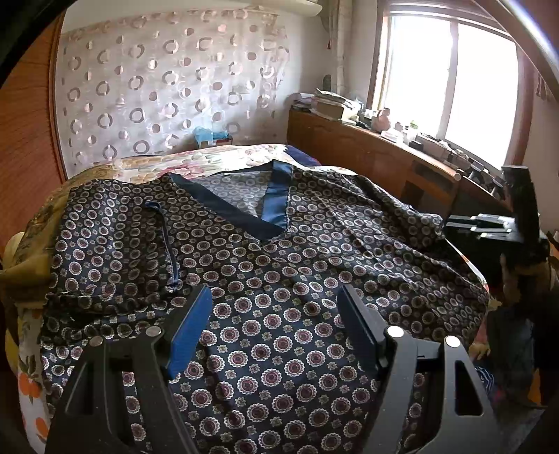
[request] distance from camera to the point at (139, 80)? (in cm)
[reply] 118.6 cm
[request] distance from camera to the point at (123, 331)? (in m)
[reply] 0.145 m
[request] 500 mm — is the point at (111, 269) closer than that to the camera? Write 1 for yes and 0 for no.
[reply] 1
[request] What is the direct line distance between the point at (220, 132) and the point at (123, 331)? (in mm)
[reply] 1977 mm
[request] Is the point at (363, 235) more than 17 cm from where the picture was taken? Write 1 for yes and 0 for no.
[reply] 1
